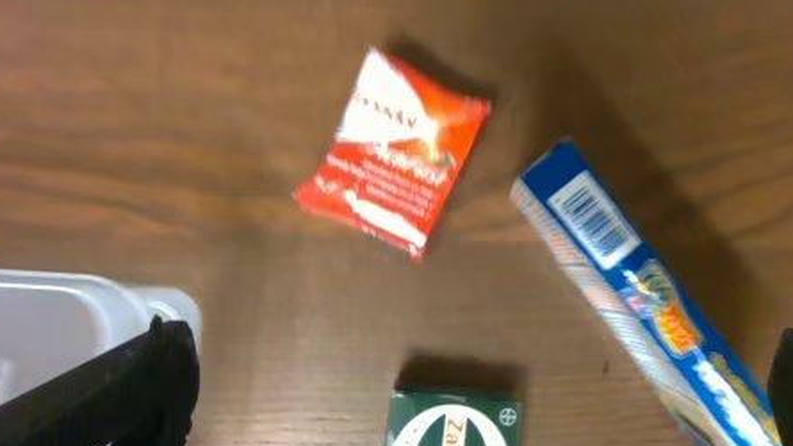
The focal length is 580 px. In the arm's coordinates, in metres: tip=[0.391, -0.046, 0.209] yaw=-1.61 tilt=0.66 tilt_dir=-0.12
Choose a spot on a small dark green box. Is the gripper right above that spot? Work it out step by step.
Small dark green box: at (455, 429)
Where the gripper would land: (456, 319)
Gap right in the image ≈ 0.000 m
Gap up in the image ≈ -0.049 m
Image right, in the arm's axes = (cos(yaw), sin(yaw)) = (cos(-1.61), sin(-1.61)) = (-0.039, -0.999)
Image up, in the arm's axes = (-sin(yaw), cos(yaw)) = (0.999, -0.039)
Move = gap right × image right + gap up × image up = 0.000 × (-0.039, -0.999) + (-0.049) × (0.999, -0.039) = (-0.049, 0.002) m
Target = tip + move = (0.391, -0.046) + (-0.049, 0.002) = (0.342, -0.044) m
Length of the move = √((-0.049)² + 0.002²) = 0.049 m
Lined up (within 0.02 m)? 0.049 ≥ 0.02, so no
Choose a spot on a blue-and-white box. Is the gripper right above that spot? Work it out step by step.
Blue-and-white box: at (711, 395)
Where the gripper would land: (456, 319)
Gap right in the image ≈ 0.091 m
Gap up in the image ≈ -0.022 m
Image right, in the arm's axes = (cos(yaw), sin(yaw)) = (cos(-1.61), sin(-1.61)) = (-0.039, -0.999)
Image up, in the arm's axes = (-sin(yaw), cos(yaw)) = (0.999, -0.039)
Move = gap right × image right + gap up × image up = 0.091 × (-0.039, -0.999) + (-0.022) × (0.999, -0.039) = (-0.026, -0.090) m
Target = tip + move = (0.391, -0.046) + (-0.026, -0.090) = (0.365, -0.136) m
Length of the move = √((-0.026)² + (-0.090)²) = 0.094 m
Lined up (within 0.02 m)? 0.094 ≥ 0.02, so no
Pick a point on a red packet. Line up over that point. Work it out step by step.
Red packet: at (384, 181)
Where the gripper would land: (456, 319)
Gap right in the image ≈ -0.038 m
Gap up in the image ≈ 0.066 m
Image right, in the arm's axes = (cos(yaw), sin(yaw)) = (cos(-1.61), sin(-1.61)) = (-0.039, -0.999)
Image up, in the arm's axes = (-sin(yaw), cos(yaw)) = (0.999, -0.039)
Move = gap right × image right + gap up × image up = -0.038 × (-0.039, -0.999) + 0.066 × (0.999, -0.039) = (0.067, 0.035) m
Target = tip + move = (0.391, -0.046) + (0.067, 0.035) = (0.458, -0.011) m
Length of the move = √(0.067² + 0.035²) = 0.076 m
Lined up before moving (within 0.02 m)? 0.076 ≥ 0.02, so no
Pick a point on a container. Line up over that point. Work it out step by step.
Container: at (15, 325)
Where the gripper would land: (456, 319)
Gap right in the image ≈ -0.224 m
Gap up in the image ≈ -0.007 m
Image right, in the arm's axes = (cos(yaw), sin(yaw)) = (cos(-1.61), sin(-1.61)) = (-0.039, -0.999)
Image up, in the arm's axes = (-sin(yaw), cos(yaw)) = (0.999, -0.039)
Move = gap right × image right + gap up × image up = -0.224 × (-0.039, -0.999) + (-0.007) × (0.999, -0.039) = (0.002, 0.224) m
Target = tip + move = (0.391, -0.046) + (0.002, 0.224) = (0.393, 0.178) m
Length of the move = √(0.002² + 0.224²) = 0.224 m
Lined up before moving (within 0.02 m)? 0.224 ≥ 0.02, so no
